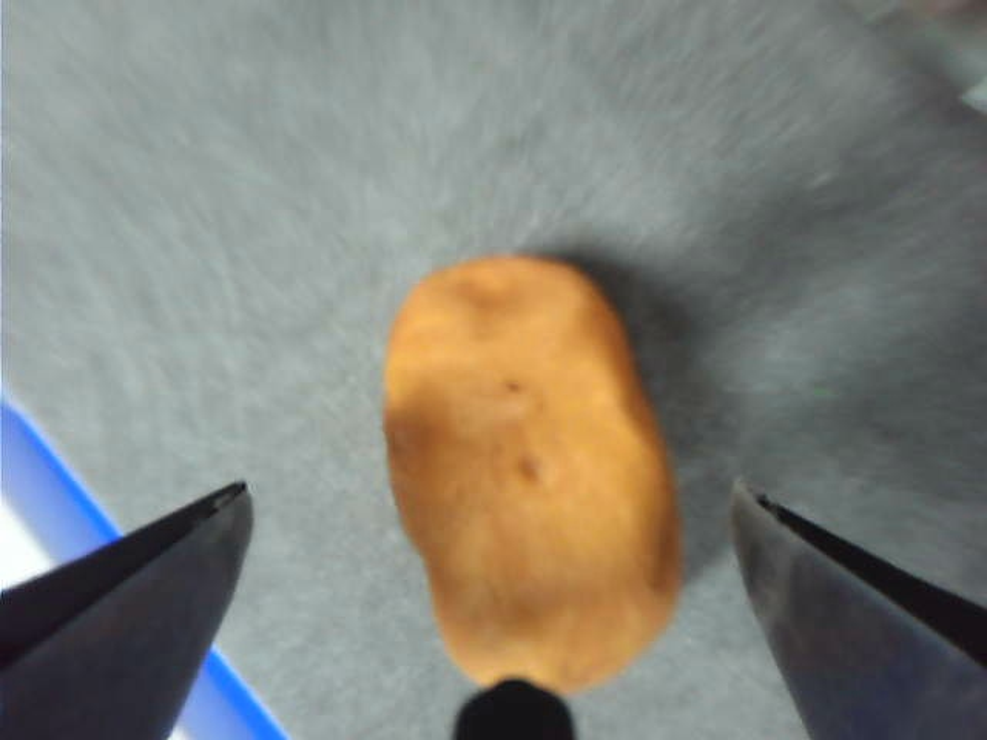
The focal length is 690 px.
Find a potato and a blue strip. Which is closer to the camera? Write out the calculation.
Potato: pixel (532, 486), depth ≈ 13.5 cm
Blue strip: pixel (42, 492), depth ≈ 20.5 cm
Comparison: 13.5 < 20.5
Closer: potato
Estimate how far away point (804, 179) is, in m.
0.167
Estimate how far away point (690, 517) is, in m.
0.177
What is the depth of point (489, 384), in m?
0.140
